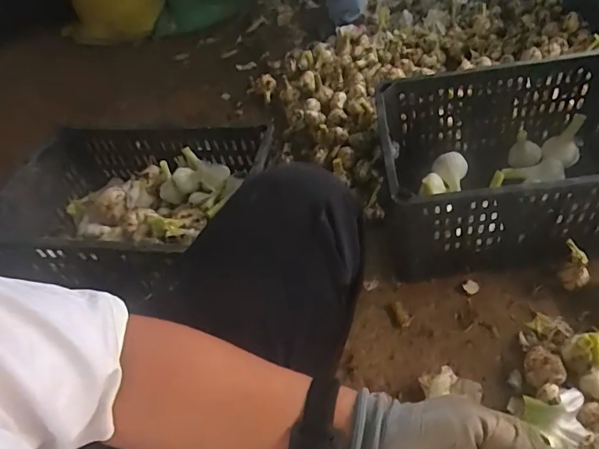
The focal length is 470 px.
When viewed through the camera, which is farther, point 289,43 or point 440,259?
point 289,43

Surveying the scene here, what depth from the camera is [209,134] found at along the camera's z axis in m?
0.912

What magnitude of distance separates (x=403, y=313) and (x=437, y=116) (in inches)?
16.62

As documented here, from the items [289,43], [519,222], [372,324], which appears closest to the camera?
[519,222]

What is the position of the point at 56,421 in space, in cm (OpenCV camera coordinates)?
(-13.6, 11.2, 29.1)

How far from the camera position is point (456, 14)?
4.789 feet

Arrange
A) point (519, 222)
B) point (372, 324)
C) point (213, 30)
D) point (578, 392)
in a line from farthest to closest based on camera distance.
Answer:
point (213, 30)
point (372, 324)
point (519, 222)
point (578, 392)

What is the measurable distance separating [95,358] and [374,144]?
0.866 metres

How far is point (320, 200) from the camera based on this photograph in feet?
1.386

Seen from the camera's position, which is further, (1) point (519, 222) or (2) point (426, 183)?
(2) point (426, 183)

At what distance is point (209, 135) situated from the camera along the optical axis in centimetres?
91.4

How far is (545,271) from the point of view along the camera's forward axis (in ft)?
2.618

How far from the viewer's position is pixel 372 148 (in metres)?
1.087

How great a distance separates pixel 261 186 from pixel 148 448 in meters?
0.233

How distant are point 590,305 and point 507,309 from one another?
134 millimetres

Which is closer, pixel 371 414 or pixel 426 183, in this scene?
pixel 371 414

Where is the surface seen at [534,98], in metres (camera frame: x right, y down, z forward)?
(0.471, -0.254, 0.881)

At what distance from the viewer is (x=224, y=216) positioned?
45.7cm

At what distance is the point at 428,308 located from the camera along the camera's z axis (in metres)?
0.815

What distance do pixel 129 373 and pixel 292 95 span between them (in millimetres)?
1087

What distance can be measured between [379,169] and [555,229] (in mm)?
464

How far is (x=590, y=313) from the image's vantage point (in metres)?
0.719

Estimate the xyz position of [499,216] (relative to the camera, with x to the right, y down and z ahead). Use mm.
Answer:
(323, -12, 716)
